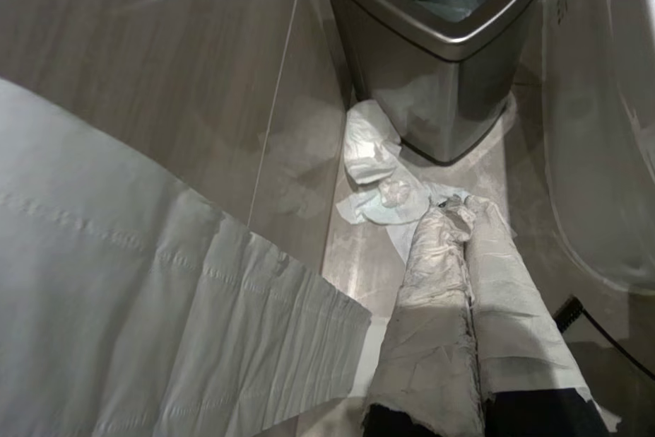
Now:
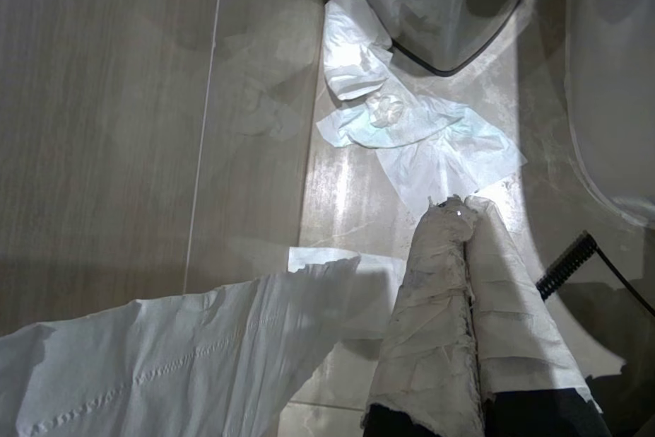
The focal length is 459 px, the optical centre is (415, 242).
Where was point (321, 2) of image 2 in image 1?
[344, 110]
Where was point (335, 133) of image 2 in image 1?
[352, 213]
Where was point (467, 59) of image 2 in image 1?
[462, 152]
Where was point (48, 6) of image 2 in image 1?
[183, 90]
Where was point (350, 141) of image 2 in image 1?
[364, 218]
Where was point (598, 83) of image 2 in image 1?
[570, 168]
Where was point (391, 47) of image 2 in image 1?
[400, 143]
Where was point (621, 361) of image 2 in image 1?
[616, 419]
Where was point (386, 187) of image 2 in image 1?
[394, 258]
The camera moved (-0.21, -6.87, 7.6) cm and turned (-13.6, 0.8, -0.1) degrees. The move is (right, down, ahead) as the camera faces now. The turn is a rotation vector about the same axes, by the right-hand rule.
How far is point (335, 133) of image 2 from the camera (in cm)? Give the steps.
Same point in image 1: (352, 213)
Lens distortion: small
Corrected for the turn = (352, 213) rotated by (13.6, -0.8, 0.1) degrees = (343, 99)
Parallax in y = 99 − 133 = -34 px
Pixels from centre = 99 − 242 = -143 px
Depth = (focal length × move down − pixels from centre × move ahead) ÷ parallax = (459 × (-6.87) − (-143) × 7.6) ÷ (-34) = (-3153.33 − (-1086.8)) ÷ (-34) = -2066.53 ÷ (-34) = 60.8 cm
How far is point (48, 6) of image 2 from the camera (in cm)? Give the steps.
Same point in image 1: (183, 90)
Lens distortion: too large to triangulate
Depth by eye ≈ 19.3 cm
